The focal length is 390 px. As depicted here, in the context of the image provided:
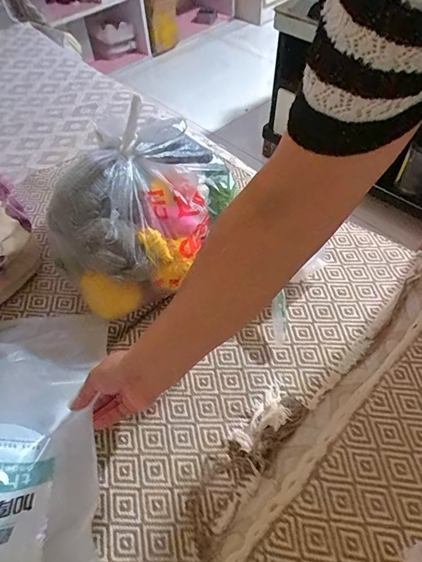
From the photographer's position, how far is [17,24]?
49.36 inches

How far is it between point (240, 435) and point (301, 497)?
0.087 meters

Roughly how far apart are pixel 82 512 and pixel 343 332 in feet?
1.210

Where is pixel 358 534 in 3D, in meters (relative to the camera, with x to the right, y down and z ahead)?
(0.146, 0.251, 0.385)

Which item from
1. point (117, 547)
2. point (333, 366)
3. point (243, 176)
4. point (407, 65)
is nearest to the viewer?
point (407, 65)

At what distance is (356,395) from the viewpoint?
18.34 inches

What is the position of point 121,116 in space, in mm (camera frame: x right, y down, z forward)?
(-198, -364, 857)

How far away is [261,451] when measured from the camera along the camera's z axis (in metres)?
0.425

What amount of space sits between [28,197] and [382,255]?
1.945 ft

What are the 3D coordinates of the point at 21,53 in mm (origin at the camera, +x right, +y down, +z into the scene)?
(-521, -625, 1067)

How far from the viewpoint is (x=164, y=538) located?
1.286 feet

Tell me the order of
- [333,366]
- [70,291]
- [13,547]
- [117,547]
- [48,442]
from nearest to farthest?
1. [13,547]
2. [117,547]
3. [48,442]
4. [333,366]
5. [70,291]

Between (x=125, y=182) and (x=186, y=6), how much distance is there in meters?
1.900

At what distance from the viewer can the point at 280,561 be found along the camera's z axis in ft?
1.234

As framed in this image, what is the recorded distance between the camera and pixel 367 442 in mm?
431

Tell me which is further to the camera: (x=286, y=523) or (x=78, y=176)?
(x=78, y=176)

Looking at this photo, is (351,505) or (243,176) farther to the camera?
(243,176)

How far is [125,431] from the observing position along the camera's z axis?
17.88 inches

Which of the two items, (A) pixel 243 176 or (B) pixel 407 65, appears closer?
(B) pixel 407 65

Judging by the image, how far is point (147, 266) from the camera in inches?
18.57

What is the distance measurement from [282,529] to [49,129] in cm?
82.6

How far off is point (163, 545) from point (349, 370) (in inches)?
11.20

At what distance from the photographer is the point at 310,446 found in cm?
43.8
